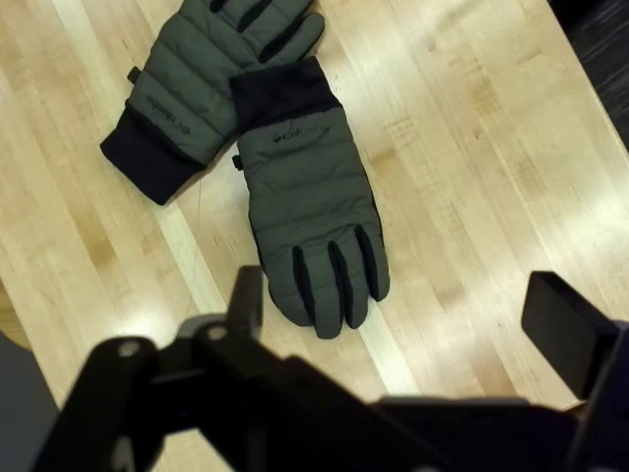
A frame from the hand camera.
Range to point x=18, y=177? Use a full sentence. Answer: Point x=18, y=177 has a depth from the camera of 500 millimeters.
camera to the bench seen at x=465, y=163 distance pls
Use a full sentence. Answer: In this image, the depth of the bench seen at x=465, y=163 is roughly 448 millimeters.
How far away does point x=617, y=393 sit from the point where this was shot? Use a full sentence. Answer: Relative to the camera, point x=617, y=393 sits at a depth of 90 millimeters.
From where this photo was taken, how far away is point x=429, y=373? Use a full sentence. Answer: Point x=429, y=373 is at a depth of 454 millimeters.
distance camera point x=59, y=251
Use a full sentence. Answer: From the lens, point x=59, y=251 is about 495 millimeters away.
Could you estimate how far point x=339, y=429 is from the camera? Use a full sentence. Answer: Point x=339, y=429 is at a depth of 78 millimeters.
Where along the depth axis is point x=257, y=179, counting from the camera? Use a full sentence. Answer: The distance between the lens and point x=257, y=179 is 424 millimeters.
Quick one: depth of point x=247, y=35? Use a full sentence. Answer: Along the camera's viewing axis, point x=247, y=35 is 420 millimeters out.
